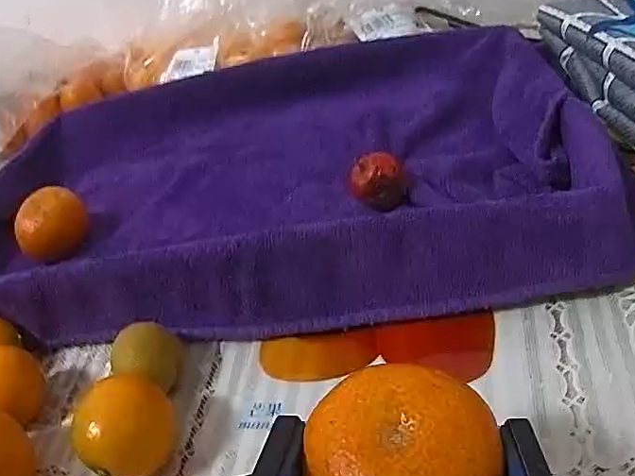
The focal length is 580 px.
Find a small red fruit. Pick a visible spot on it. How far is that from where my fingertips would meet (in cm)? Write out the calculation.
Where the fingertips would meet: at (407, 445), depth ≈ 12.9 cm
Small red fruit: at (378, 178), depth ≈ 24.1 cm
Forward = object depth - fingertip depth = 24.1 - 12.9 = 11.2 cm
Right of the fingertips ≈ -1.1 cm
Down from the fingertips ≈ -8.2 cm
Distance = √(forward² + right² + down²) = √(11.2² + (-1.1)² + (-8.2)²) = 13.9 cm
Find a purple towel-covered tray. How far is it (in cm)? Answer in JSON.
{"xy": [226, 216], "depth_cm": 26.9}
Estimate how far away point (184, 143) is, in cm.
34.9
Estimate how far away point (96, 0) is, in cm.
47.3
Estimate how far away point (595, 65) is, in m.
0.277
